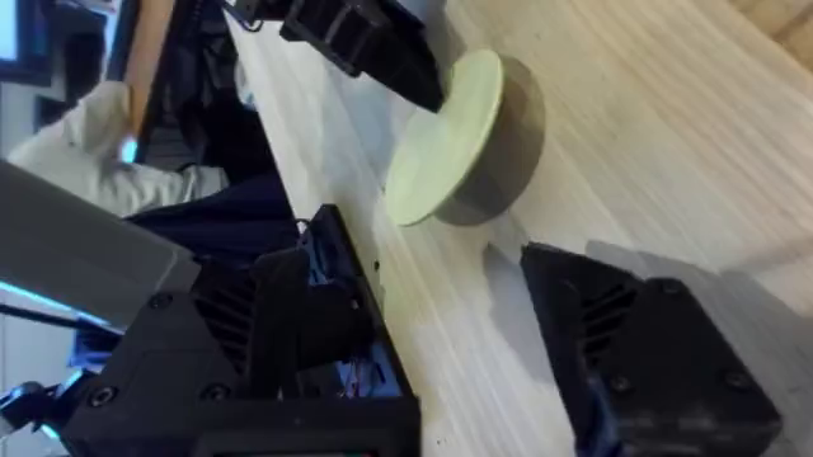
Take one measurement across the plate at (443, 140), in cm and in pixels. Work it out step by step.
Actual size ≈ 11.2 cm
Edges: (391, 218), (498, 57)
Size in the image = √((498 − 391)² + (218 − 57)²) = 193 px
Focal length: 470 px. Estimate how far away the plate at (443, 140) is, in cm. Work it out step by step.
Distance from the camera = focal length × actual size ÷ size in the image = 470 × 11.2 ÷ 193 = 27.3 cm
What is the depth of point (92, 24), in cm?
230.1
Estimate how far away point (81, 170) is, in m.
1.347
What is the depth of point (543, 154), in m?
0.257
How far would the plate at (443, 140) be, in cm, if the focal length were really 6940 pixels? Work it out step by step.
Distance from the camera = focal length × actual size ÷ size in the image = 6940 × 11.2 ÷ 193 = 402.7 cm
